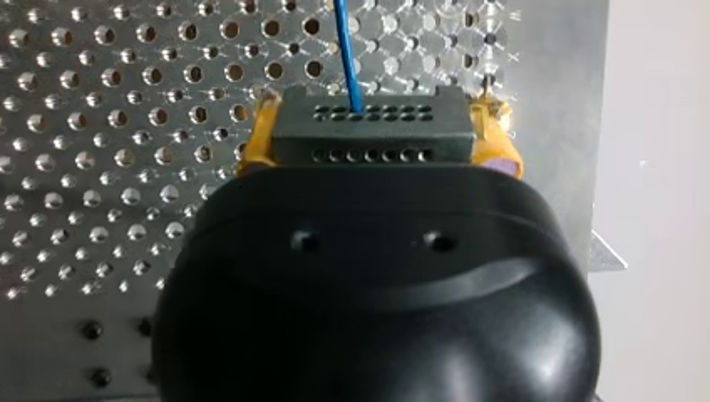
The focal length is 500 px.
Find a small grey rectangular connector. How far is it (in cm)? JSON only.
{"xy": [416, 128], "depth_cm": 11.9}
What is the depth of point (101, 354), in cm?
28.7
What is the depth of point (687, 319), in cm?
33.7
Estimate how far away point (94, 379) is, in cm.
28.9
